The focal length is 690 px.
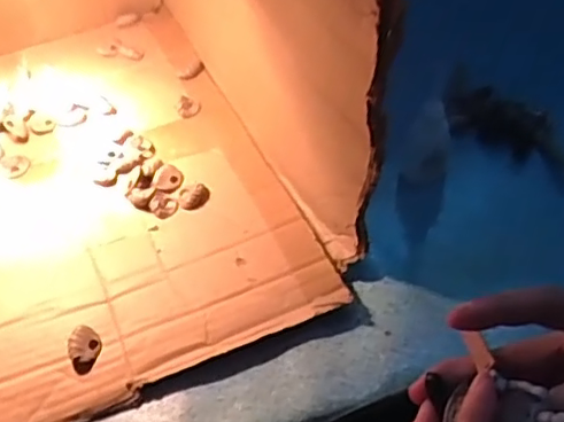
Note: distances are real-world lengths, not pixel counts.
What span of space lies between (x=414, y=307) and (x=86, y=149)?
0.27 meters

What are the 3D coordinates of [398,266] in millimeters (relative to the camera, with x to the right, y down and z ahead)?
(76, 37, 462)

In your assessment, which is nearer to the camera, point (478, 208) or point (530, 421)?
point (530, 421)

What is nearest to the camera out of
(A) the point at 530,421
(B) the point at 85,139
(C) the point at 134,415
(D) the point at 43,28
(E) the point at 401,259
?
(A) the point at 530,421

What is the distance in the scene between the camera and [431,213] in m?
0.49

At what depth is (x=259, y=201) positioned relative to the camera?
1.591 ft

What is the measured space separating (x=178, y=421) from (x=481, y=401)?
18.7 centimetres

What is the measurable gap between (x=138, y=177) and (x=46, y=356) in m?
0.14

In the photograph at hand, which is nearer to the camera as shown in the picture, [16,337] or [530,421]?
[530,421]

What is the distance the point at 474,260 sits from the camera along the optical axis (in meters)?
0.47

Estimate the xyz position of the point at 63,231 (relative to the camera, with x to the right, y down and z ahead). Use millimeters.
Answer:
(-153, 14, 477)

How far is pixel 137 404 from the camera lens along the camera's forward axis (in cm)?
40.1

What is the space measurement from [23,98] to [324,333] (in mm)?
324

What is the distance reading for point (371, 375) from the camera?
411 mm

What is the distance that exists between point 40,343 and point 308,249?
0.18 m

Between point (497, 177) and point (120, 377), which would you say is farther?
point (497, 177)

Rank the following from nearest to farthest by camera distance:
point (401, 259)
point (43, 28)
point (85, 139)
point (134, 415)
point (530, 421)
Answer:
point (530, 421) → point (134, 415) → point (401, 259) → point (85, 139) → point (43, 28)

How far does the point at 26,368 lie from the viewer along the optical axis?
1.329 ft

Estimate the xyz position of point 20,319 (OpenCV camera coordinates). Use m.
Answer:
(-0.165, 0.069, 0.427)

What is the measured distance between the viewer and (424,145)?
496 millimetres

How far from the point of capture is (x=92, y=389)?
40.1 centimetres

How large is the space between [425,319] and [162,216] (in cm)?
19.1

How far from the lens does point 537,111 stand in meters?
0.53
